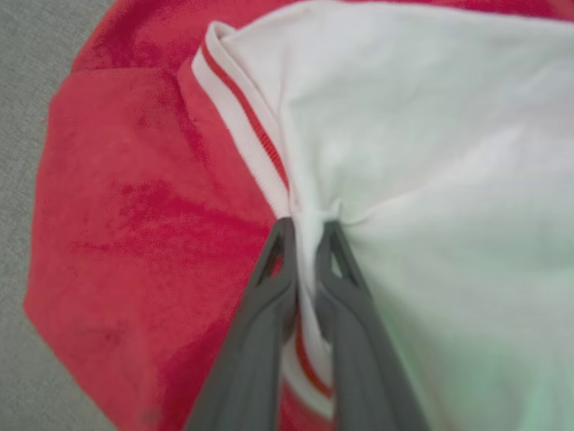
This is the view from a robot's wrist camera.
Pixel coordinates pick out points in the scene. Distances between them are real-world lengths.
dist the point at (45,7) to the point at (37,87)? Roughly is fine. Answer in a sentence.
=> They're about 4 cm apart.
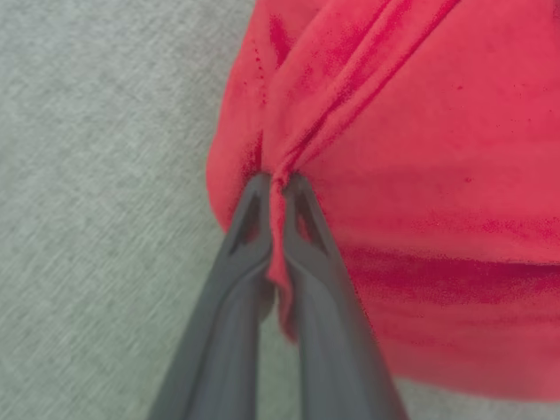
dist the point at (559,179) to the point at (480,200)? Roughly is fine. Answer in a sentence.
=> They're about 2 cm apart.
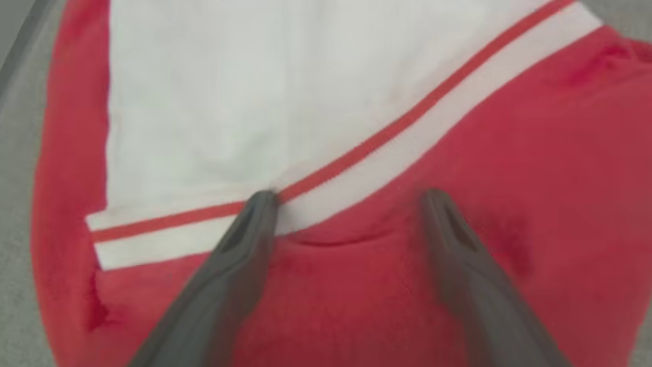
dist the point at (0,269) to the point at (525,366)? Roughly is fine. Answer in a sentence.
=> They're about 21 cm apart.
